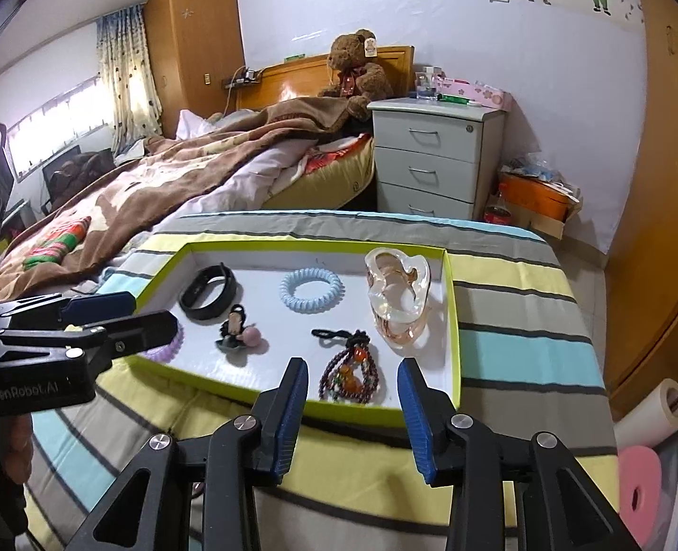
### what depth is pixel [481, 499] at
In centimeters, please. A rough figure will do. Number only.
4

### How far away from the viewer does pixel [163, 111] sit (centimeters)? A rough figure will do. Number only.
194

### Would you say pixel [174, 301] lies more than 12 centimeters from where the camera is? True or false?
True.

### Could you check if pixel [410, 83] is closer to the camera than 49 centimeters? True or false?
False.

